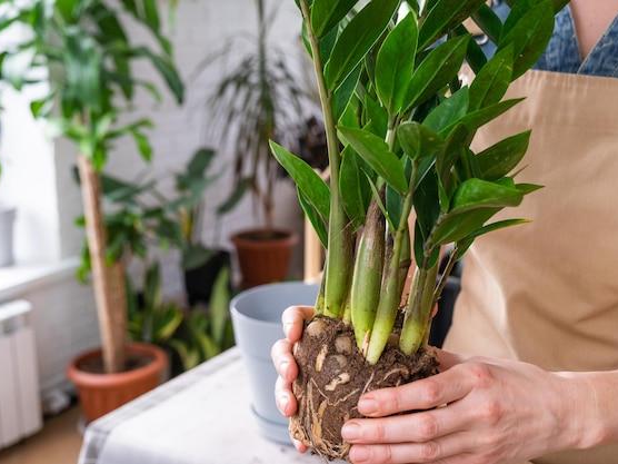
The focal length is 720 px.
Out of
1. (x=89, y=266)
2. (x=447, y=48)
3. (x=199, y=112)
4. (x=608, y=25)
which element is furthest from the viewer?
(x=199, y=112)

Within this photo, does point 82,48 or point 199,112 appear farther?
point 199,112

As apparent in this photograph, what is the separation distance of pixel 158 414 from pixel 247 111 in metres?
2.38

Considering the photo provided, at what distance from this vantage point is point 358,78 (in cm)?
71

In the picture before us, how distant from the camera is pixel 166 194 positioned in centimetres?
318

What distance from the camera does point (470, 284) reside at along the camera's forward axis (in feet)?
3.61

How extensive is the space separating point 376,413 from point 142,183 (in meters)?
2.48

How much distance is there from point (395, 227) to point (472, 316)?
468 millimetres

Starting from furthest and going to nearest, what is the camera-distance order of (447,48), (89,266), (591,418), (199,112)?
(199,112) > (89,266) > (591,418) > (447,48)

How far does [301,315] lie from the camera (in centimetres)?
80

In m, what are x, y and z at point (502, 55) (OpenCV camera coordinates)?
(0.17, -0.15, 0.61)

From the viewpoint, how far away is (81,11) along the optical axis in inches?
84.7

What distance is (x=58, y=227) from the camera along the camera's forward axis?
2.56m

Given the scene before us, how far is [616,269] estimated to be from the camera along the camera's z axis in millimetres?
940

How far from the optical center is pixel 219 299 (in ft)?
8.75

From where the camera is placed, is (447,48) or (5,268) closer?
(447,48)

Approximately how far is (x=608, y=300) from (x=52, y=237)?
6.82 feet

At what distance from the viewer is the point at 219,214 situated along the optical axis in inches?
113

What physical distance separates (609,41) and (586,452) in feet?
1.80

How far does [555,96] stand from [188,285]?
2383 millimetres

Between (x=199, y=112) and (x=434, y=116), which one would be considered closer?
(x=434, y=116)

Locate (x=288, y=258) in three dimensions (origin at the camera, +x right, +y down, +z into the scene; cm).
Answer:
(-10, 13, 349)

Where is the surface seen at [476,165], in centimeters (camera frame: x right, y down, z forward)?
(15, -6, 65)
